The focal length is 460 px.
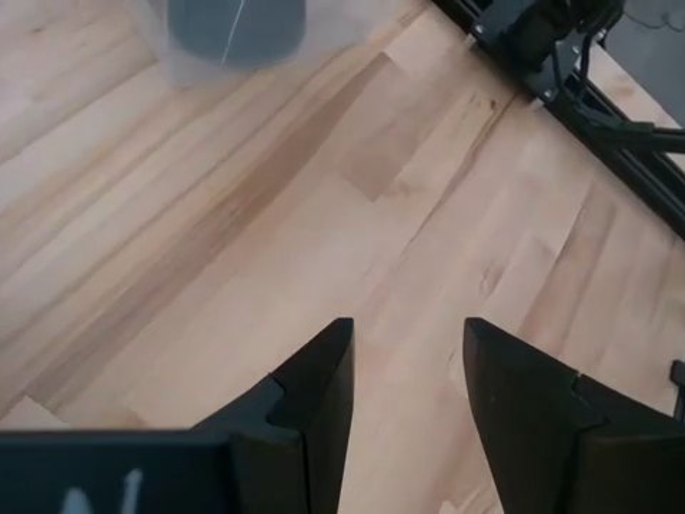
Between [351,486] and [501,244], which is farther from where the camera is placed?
[501,244]

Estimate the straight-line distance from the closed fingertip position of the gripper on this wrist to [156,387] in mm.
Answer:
248

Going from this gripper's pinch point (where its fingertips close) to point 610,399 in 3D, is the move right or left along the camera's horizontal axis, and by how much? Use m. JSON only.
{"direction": "right", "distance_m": 0.022}

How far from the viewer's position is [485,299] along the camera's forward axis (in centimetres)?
41.9

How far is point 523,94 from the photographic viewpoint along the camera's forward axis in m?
0.53

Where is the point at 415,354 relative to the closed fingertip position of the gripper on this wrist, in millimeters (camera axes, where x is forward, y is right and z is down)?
(268, 44, 60)

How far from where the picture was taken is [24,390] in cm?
28.1

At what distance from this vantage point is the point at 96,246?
1.054 ft

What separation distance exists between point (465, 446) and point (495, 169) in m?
0.28

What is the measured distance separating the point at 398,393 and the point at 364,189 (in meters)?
0.18

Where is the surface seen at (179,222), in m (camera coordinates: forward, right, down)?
(0.346, -0.119, -0.026)

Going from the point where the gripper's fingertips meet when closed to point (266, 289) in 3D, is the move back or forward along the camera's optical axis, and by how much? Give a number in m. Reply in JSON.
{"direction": "forward", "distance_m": 0.243}

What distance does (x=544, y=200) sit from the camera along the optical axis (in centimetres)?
48.8

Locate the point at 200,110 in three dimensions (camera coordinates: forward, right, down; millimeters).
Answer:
(381, -114, -118)

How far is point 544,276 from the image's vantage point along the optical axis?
0.45 meters

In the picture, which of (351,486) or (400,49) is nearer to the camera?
(351,486)

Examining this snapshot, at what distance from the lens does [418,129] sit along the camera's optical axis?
45.7 cm

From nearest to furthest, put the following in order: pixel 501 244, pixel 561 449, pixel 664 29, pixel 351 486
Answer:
pixel 561 449 < pixel 351 486 < pixel 501 244 < pixel 664 29

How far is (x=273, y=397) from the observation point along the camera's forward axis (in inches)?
2.65

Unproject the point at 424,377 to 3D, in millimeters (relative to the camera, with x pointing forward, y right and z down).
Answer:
(373, 68, 98)

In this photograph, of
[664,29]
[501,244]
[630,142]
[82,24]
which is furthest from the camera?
[664,29]

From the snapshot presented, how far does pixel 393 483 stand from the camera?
1.103ft

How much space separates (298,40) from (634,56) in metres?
2.58

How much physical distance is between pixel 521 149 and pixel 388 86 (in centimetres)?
16.5

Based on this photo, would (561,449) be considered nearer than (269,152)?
Yes

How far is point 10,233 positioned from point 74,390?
0.360 ft

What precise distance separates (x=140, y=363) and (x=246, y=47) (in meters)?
0.28
